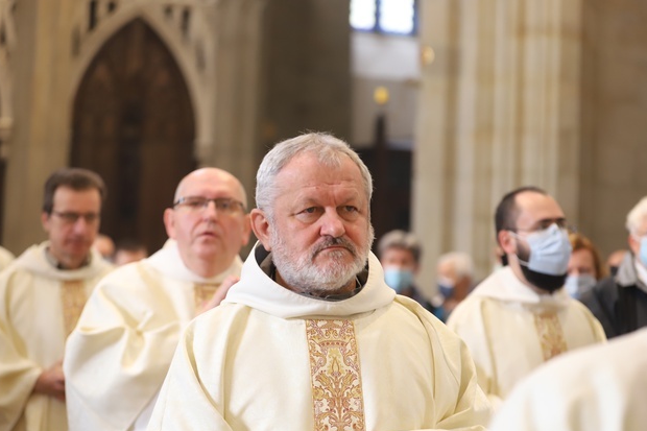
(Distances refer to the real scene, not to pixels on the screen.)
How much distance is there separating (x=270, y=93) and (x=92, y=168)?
31.0ft

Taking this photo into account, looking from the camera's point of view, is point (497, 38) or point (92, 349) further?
point (497, 38)

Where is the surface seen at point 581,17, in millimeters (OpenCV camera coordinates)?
(2315, -1777, 18615)

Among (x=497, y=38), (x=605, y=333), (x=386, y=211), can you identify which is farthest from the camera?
(x=386, y=211)

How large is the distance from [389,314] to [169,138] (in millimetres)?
17753

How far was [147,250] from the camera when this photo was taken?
24574 millimetres

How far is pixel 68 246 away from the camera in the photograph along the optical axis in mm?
10982

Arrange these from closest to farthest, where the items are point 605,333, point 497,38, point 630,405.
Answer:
1. point 630,405
2. point 605,333
3. point 497,38

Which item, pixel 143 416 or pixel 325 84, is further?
pixel 325 84

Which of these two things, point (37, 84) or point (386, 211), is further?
point (386, 211)

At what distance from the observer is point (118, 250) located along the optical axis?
63.2 feet

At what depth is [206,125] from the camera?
81.0ft

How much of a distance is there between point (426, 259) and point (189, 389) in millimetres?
14208

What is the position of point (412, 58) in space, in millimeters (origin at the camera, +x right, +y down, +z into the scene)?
(1516, -2660, 35285)

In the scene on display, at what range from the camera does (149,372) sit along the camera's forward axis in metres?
8.75

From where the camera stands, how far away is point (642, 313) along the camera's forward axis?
11.4 metres

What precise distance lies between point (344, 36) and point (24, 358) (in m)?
23.9

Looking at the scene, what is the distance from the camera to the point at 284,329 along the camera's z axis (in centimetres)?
671

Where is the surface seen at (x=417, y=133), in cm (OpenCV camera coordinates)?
(96, -84, 2105)

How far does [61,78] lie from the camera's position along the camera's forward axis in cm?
2348

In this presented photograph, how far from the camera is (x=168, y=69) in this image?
24.5m

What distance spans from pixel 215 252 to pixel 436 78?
11.0m

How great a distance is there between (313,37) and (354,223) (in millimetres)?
27265
